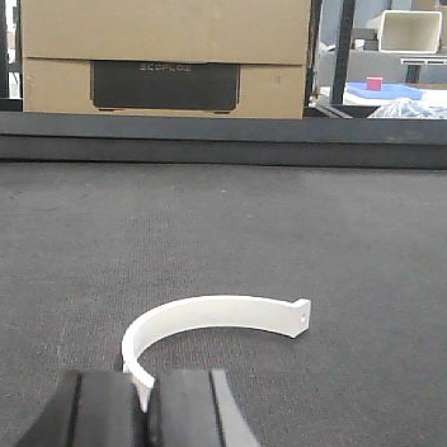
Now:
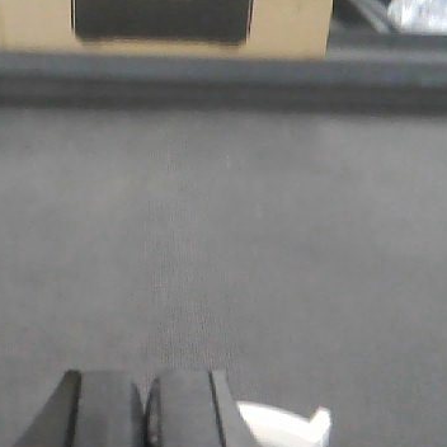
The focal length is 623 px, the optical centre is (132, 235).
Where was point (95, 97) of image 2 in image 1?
[109, 153]
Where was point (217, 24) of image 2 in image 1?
[211, 94]
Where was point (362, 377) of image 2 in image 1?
[342, 297]
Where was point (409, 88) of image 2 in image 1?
[377, 145]
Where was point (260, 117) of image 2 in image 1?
[251, 168]
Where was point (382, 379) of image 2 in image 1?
[359, 298]
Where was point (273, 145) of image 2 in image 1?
[263, 182]
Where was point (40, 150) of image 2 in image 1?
[62, 184]
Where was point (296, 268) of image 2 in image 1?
[284, 243]
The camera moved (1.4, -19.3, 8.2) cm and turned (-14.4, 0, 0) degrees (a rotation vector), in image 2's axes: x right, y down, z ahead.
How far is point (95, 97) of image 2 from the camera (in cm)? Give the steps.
In image 1: (109, 153)
Lens distortion: small
With the camera's turn undone = (109, 153) rotated by (14.4, 0, 0) degrees = (107, -15)
Shift in y = -15 - 97 = -112 px
Pixels from centre = -15 - 235 = -250 px
Depth = (focal length × move down - pixels from centre × move ahead) / shift = (623 × (-19.3) - (-250) × 8.2) / (-112) = (-12023.9 - (-2050)) / (-112) = -9973.9 / (-112) = 89.1 cm
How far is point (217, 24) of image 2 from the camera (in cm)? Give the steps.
In image 1: (211, 94)
Lens distortion: small
With the camera's turn undone = (211, 94) rotated by (14.4, 0, 0) degrees = (219, -85)
Shift in y = -85 - 24 = -109 px
Pixels from centre = -85 - 235 = -320 px
Depth = (focal length × move down - pixels from centre × move ahead) / shift = (623 × (-19.3) - (-320) × 8.2) / (-109) = (-12023.9 - (-2624)) / (-109) = -9399.9 / (-109) = 86.2 cm
